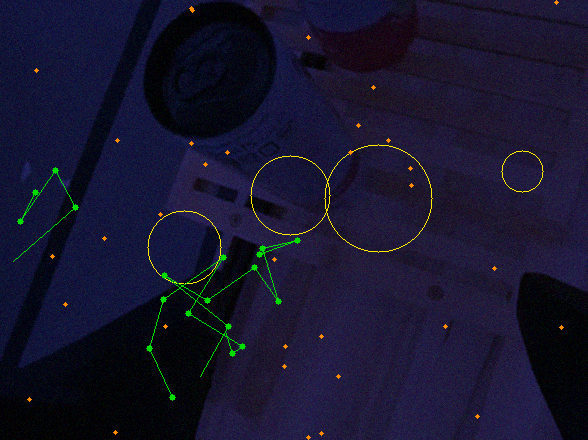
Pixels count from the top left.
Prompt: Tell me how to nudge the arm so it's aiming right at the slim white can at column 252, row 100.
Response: left by 4.0 centimeters and up by 2.9 centimeters

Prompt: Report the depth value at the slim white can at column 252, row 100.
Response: 18.8 centimeters

